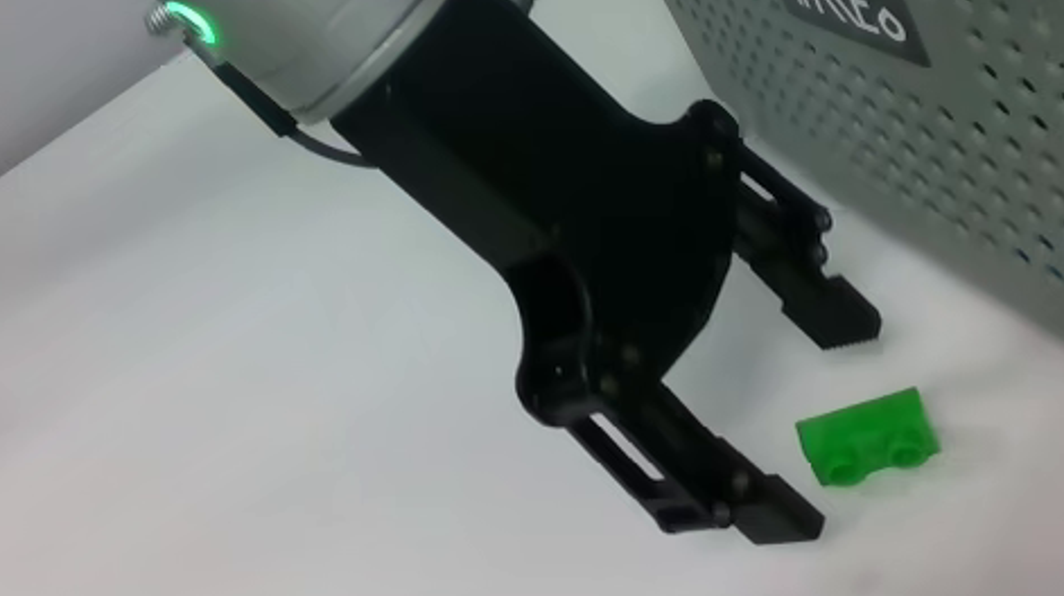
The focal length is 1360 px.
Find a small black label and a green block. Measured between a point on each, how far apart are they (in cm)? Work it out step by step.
Small black label: pixel (868, 12), depth ≈ 31.7 cm
Green block: pixel (884, 434), depth ≈ 34.3 cm
Difference in the image plane ≈ 10.4 cm
Depth difference = 34.3 − 31.7 = 2.6 cm
Distance = √(difference in the image plane² + depth difference²) = √(10.4² + 2.6²) = 10.7 cm
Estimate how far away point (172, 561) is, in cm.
45.0
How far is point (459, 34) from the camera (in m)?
0.282
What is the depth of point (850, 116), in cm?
36.7
